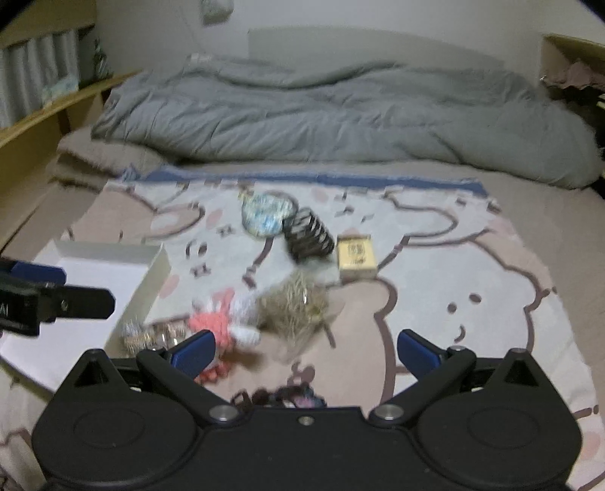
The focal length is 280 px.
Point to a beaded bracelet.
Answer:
(151, 334)

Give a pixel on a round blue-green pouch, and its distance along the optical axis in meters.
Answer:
(266, 211), 0.466 meters

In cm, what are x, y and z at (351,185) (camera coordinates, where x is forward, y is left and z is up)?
(58.1, -9.1, 16.6)

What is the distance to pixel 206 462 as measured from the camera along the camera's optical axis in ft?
0.131

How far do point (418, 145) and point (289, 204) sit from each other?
1.456 feet

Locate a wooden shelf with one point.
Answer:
(58, 105)

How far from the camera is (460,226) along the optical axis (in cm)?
45.7

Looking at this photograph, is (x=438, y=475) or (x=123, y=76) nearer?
(x=438, y=475)

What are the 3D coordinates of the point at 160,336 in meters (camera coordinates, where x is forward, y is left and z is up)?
(0.262, 0.156, -0.077)

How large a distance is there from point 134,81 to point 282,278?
940 millimetres

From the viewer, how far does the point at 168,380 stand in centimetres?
6.5

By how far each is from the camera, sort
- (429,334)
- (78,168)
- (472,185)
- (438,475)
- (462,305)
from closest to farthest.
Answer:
(438,475) < (429,334) < (462,305) < (472,185) < (78,168)

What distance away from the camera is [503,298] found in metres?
0.336

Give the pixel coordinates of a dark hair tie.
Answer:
(280,396)

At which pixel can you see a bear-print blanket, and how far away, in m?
(472, 286), 0.358 m

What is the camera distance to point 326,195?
53.9cm

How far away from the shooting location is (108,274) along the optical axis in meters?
0.397

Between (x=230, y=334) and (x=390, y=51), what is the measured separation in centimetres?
118.8

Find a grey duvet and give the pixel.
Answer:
[340, 113]

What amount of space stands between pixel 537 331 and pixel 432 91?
85.2 cm

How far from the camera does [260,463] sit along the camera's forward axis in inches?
1.63

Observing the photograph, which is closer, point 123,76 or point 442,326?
point 442,326

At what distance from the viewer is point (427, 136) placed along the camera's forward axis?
664 mm
